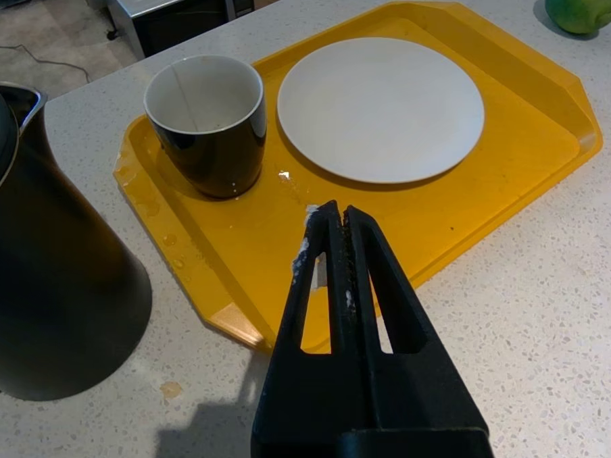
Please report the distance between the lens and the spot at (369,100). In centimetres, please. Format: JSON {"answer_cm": 45.9}
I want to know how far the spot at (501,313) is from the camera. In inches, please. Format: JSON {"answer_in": 13.6}
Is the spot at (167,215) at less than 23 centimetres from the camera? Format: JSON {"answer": false}
